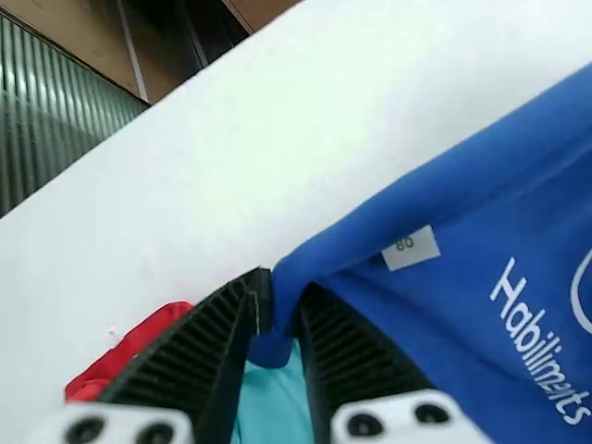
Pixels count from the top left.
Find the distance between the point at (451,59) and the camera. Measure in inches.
~12.2 in.
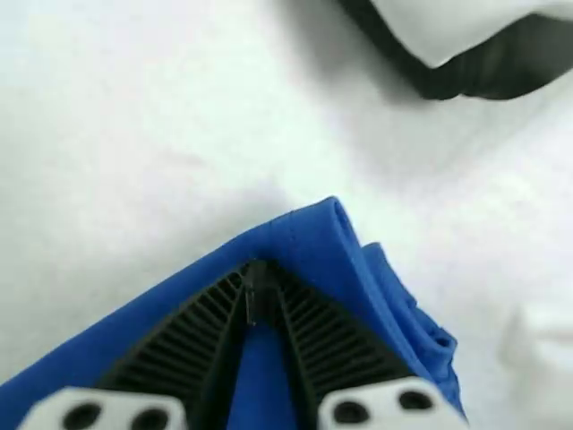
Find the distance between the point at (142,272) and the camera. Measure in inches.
~5.9 in.
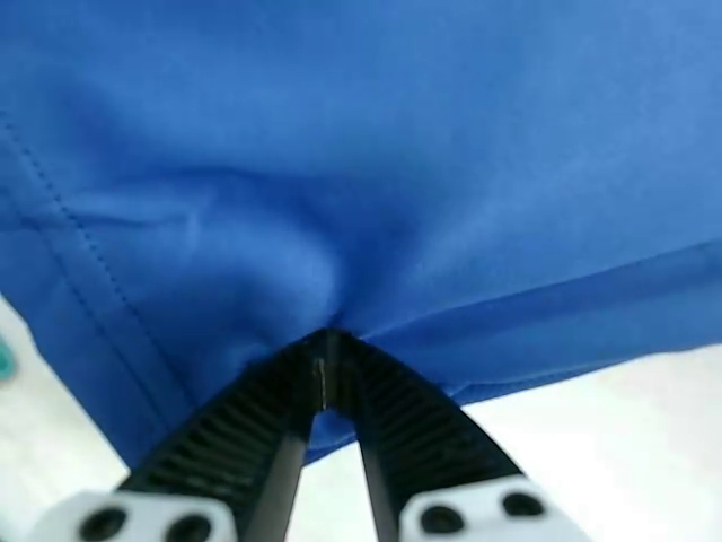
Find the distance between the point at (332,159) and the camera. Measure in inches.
~4.2 in.
